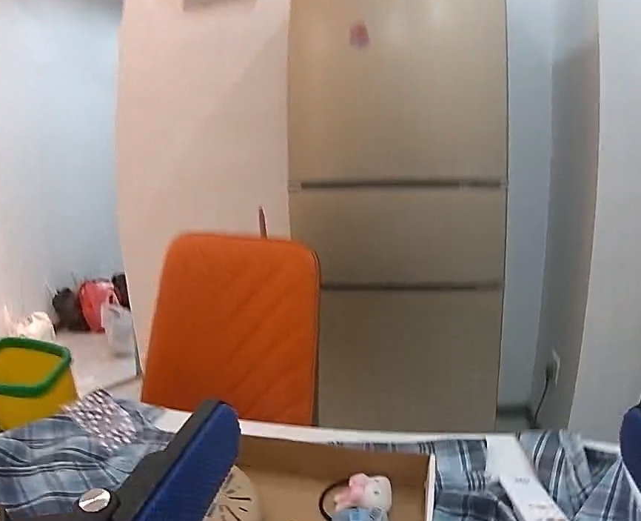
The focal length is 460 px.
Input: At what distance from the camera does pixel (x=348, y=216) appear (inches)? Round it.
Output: 42
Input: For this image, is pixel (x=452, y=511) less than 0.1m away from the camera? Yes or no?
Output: no
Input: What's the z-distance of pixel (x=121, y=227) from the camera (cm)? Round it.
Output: 182
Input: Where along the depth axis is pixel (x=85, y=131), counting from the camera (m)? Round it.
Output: 2.99
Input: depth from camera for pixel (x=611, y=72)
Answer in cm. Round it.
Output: 91
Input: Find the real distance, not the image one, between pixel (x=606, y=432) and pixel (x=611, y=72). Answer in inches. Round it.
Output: 42
